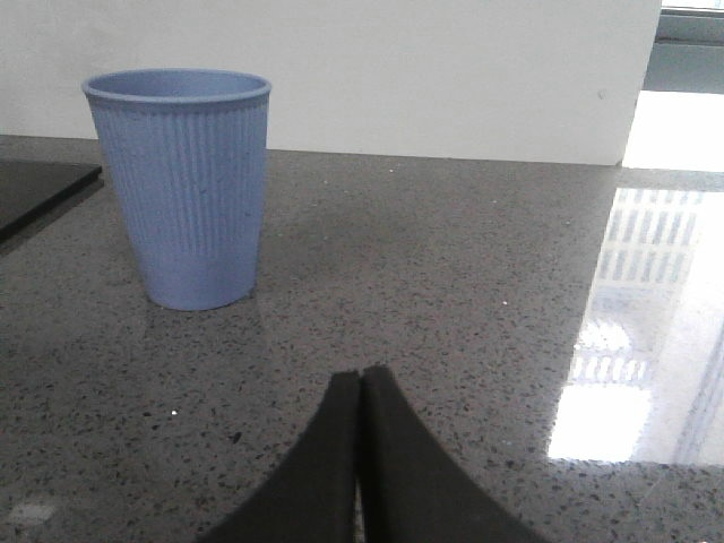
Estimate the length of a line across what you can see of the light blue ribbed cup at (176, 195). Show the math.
Real size: about 12.4 cm
Edges: (176, 69), (176, 309)
Apparent size = 309 - 69 = 240 px
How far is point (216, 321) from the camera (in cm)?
27.4
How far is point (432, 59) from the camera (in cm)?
51.8
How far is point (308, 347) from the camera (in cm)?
25.7
